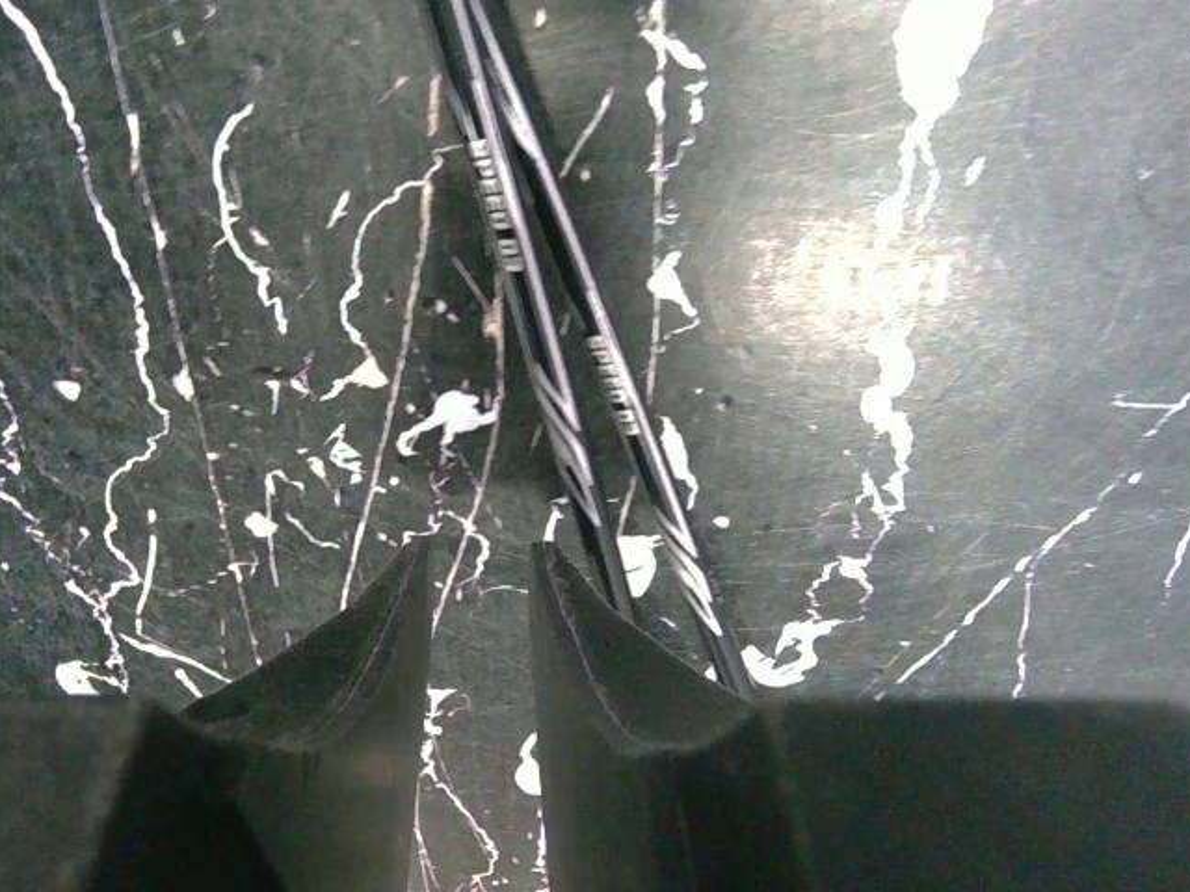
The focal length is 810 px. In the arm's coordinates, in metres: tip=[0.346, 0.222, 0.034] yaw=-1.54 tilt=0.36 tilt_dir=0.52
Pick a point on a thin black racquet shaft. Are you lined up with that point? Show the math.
Thin black racquet shaft: pixel (495, 103)
Where the gripper would land: (497, 502)
Error right in the image ≈ -0.001 m
Error up in the image ≈ 0.076 m
Image right, in the arm's axes = (cos(yaw), sin(yaw)) = (cos(-1.54), sin(-1.54)) = (0.031, -1.000)
Image up, in the arm's axes = (-sin(yaw), cos(yaw)) = (1.000, 0.031)
Move = error right × image right + error up × image up = -0.001 × (0.031, -1.000) + 0.076 × (1.000, 0.031) = (0.076, 0.003) m
Goal = tip + move = (0.346, 0.222) + (0.076, 0.003) = (0.422, 0.225) m
Length of the move = √(0.076² + 0.003²) = 0.076 m
Lined up (within 0.02 m)? 0.076 ≥ 0.02, so no
